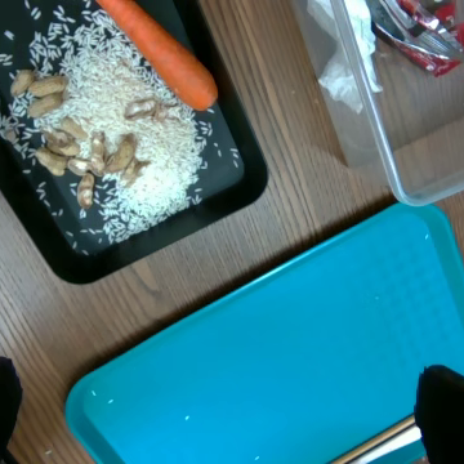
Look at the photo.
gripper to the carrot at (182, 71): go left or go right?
left
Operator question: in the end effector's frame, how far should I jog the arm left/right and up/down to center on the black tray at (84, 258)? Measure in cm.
left: 11.6 centimeters, down: 10.5 centimeters
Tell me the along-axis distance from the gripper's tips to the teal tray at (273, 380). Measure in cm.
25.0 centimeters
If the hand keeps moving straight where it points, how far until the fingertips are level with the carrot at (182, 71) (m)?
0.260 meters
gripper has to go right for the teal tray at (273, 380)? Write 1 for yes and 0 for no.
1
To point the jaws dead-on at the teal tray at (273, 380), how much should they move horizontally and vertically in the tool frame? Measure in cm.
right: 5.6 centimeters, down: 25.4 centimeters
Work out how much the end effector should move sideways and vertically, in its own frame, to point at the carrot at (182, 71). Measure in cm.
left: 2.8 centimeters, up: 4.4 centimeters
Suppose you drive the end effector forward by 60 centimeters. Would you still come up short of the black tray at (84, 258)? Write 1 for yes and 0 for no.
0
